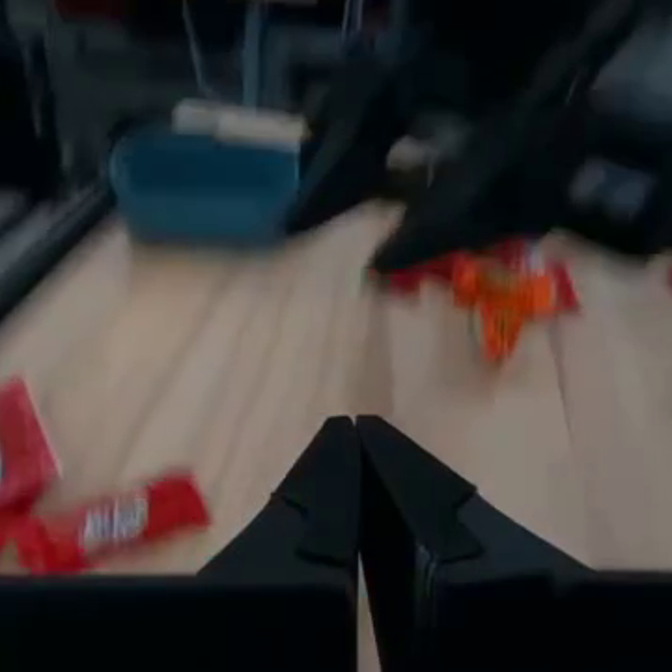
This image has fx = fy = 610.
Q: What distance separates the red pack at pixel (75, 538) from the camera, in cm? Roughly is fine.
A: 29
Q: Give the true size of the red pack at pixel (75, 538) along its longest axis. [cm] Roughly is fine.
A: 9
